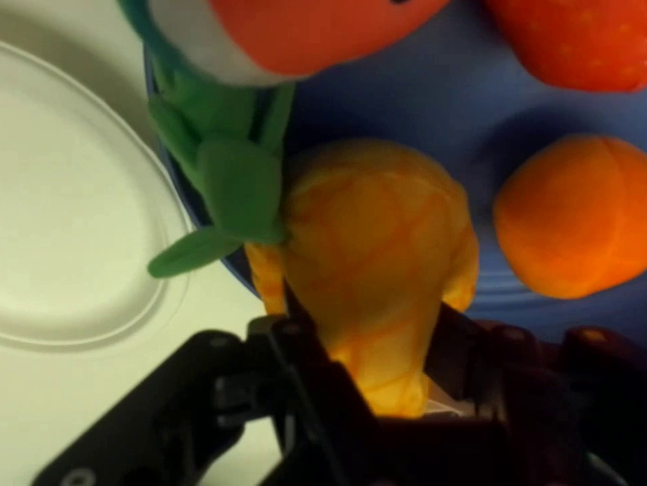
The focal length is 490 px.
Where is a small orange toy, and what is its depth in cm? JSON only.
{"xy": [585, 216], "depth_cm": 15.5}
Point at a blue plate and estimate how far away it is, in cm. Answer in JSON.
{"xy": [417, 98], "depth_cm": 18.1}
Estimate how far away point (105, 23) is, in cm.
17.5
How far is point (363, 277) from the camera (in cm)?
13.4
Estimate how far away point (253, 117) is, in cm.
13.2
